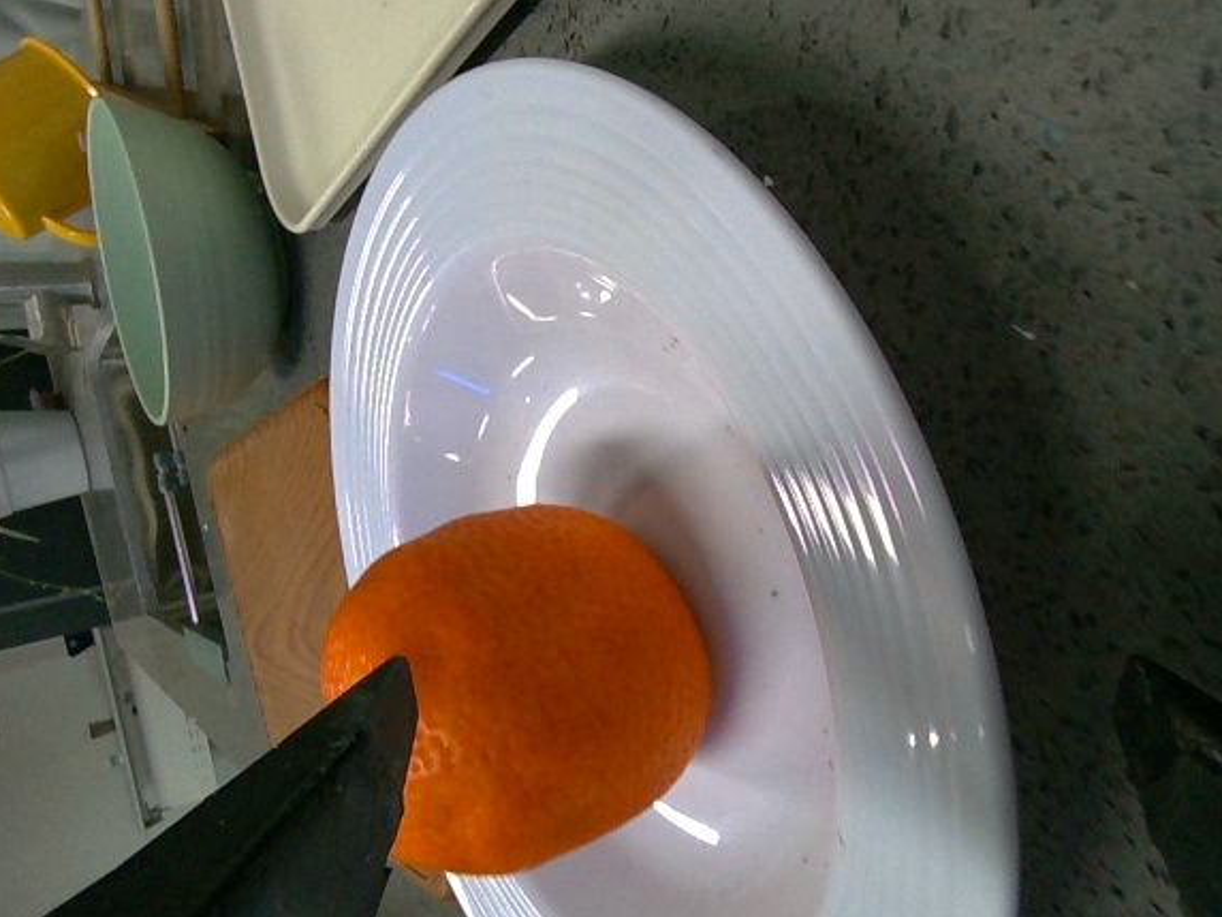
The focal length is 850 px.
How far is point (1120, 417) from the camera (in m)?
0.109
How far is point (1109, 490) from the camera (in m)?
0.112
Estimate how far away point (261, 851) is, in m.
0.069
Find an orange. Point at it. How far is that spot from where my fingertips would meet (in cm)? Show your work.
Where the fingertips would meet: pixel (745, 678), depth ≈ 10.0 cm
Orange: pixel (545, 635), depth ≈ 15.1 cm
Ahead = object depth - fingertip depth = 15.1 - 10.0 = 5.1 cm
Right of the fingertips ≈ -3.1 cm
Down from the fingertips ≈ 0.4 cm
Total distance = sqrt(ahead^2 + right^2 + down^2) = sqrt(5.1^2 + (-3.1)^2 + 0.4^2) = 6.0 cm
